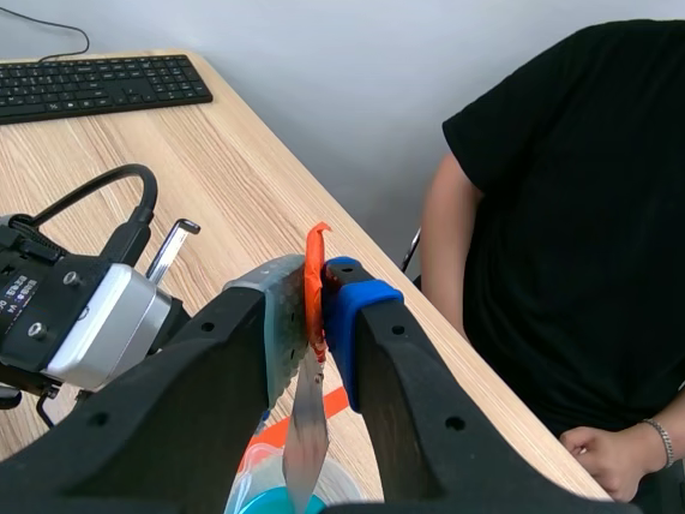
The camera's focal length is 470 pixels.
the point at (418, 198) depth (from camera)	978 millimeters
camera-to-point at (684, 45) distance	500 millimeters
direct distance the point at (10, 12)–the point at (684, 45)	979 millimeters
